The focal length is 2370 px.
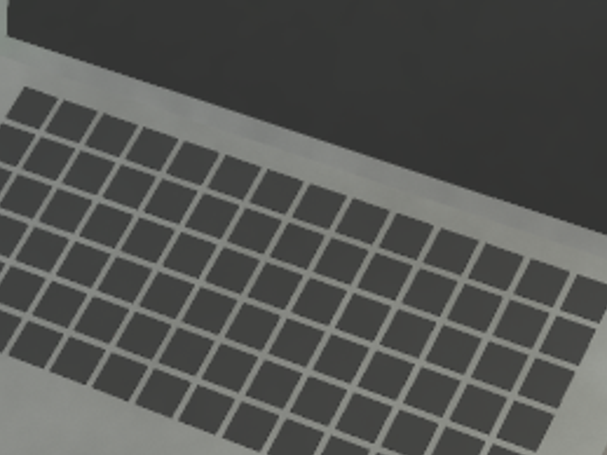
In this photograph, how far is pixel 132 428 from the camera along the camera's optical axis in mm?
887

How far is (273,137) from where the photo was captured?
3.084 ft

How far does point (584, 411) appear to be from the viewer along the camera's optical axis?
2.811 feet

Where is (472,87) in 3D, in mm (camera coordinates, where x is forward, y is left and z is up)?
(887, -63, 52)

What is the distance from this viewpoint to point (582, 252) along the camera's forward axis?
2.925 feet

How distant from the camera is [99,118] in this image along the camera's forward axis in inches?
37.97

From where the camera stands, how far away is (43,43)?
0.976m

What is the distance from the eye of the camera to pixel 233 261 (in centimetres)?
91.6

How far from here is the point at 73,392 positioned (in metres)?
0.900

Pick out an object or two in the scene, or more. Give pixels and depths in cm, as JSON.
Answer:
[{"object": "laptop", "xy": [298, 226], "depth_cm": 91.9}]
